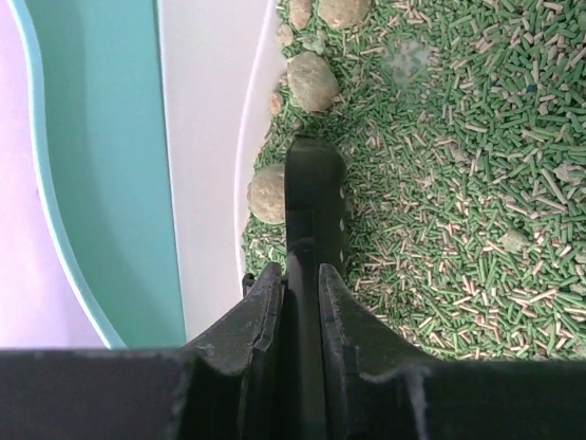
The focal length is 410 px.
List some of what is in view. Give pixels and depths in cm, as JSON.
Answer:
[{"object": "black slotted scoop", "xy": [316, 197], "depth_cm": 17.8}]

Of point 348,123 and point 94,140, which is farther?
point 348,123

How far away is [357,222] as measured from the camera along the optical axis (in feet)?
0.80

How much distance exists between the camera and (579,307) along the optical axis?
146mm

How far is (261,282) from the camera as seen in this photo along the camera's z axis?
0.418 feet

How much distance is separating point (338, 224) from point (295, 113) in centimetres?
10.3

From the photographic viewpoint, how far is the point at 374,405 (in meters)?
0.05

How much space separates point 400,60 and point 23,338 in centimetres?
67.7

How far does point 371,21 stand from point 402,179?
82 mm

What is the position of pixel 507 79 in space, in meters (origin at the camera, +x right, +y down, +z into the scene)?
(0.082, -0.053, 0.154)

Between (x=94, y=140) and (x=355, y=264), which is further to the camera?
(x=355, y=264)

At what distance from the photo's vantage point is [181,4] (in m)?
0.22

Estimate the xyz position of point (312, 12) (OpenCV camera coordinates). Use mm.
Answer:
(11, -118, 233)

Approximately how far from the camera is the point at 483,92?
0.16 m

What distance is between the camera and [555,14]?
138mm

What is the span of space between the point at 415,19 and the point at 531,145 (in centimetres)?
8.4

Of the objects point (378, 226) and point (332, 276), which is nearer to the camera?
point (332, 276)

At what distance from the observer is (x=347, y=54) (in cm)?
22.6
